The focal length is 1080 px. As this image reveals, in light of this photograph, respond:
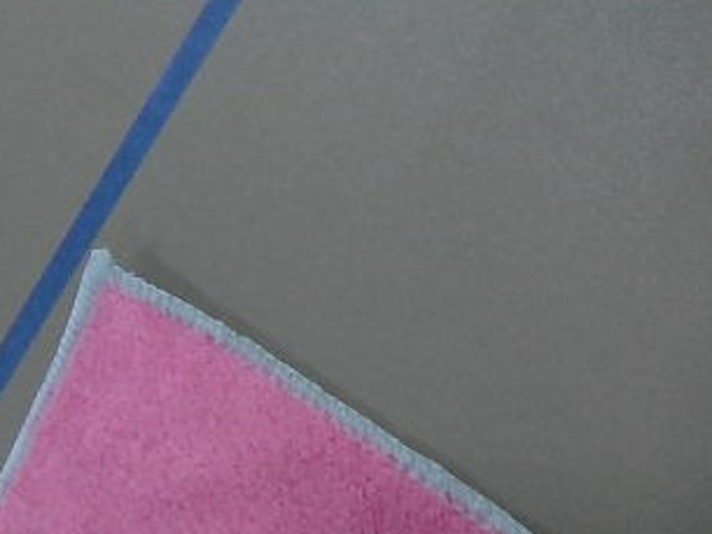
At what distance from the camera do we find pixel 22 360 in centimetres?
31.3

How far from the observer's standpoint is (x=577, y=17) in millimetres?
239

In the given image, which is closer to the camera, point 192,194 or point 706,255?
point 706,255

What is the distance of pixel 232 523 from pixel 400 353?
0.056 meters

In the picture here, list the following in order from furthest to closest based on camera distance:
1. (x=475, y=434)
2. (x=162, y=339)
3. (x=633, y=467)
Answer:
(x=162, y=339) > (x=475, y=434) > (x=633, y=467)

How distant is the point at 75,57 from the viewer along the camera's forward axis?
32.8cm

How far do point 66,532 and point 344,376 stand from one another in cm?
8.8

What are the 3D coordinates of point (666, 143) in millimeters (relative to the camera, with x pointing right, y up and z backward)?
(65, 26, -221)

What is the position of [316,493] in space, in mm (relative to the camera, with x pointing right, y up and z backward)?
(-9, -51, -243)

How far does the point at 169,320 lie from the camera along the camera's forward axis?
0.927 ft

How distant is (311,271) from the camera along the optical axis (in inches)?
10.40

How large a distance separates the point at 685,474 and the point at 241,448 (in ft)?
0.348

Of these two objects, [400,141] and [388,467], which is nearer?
[388,467]

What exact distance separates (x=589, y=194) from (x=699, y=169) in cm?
2.4

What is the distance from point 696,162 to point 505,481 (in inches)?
3.06

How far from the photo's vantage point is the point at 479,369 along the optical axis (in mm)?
233

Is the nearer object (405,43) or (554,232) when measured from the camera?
(554,232)

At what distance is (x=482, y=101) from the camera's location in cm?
24.8

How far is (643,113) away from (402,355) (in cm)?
7.5

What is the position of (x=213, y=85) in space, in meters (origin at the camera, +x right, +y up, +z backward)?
(-0.037, 0.048, -0.296)

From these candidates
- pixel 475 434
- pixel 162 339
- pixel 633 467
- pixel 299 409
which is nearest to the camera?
pixel 633 467

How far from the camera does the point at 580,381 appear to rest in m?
0.219

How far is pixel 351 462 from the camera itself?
9.52 inches
